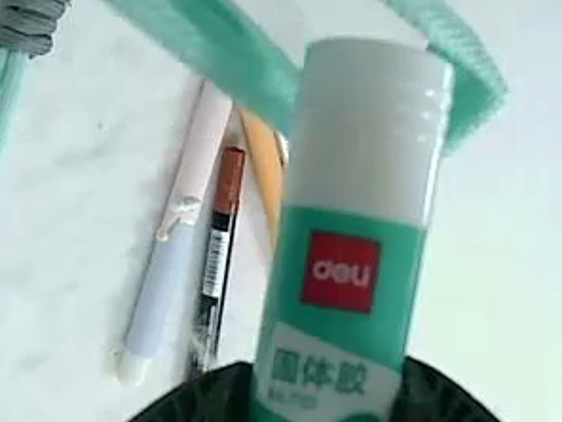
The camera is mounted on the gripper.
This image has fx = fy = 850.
**Question:** Estimate how far from the lens point [458, 217] is.
1: 25.2 cm
2: 52.9 cm
3: 111.1 cm
4: 233.4 cm
**Answer:** 2: 52.9 cm

**Question:** Find the depth of point [323, 369].
1: 46.1 cm
2: 19.6 cm
3: 30.1 cm
4: 12.8 cm
**Answer:** 4: 12.8 cm

**Question:** Quick one: depth of point [143, 364]?
1: 23.8 cm
2: 40.0 cm
**Answer:** 2: 40.0 cm

**Question:** Check which of point [57, 149] and point [327, 143] is farther from the camera.
1: point [327, 143]
2: point [57, 149]
**Answer:** 2: point [57, 149]

**Question:** What's the range from the camera to point [124, 166]?
1: 67.1 cm
2: 36.5 cm
3: 19.8 cm
**Answer:** 2: 36.5 cm

**Question:** In this photo, does point [173, 257] lie less than 20 cm from the point the shot was taken from?
1: No
2: Yes
**Answer:** 1: No

**Question:** how far is it point [173, 257] to point [327, 143]
1: 26.1 cm
2: 57.2 cm
**Answer:** 1: 26.1 cm

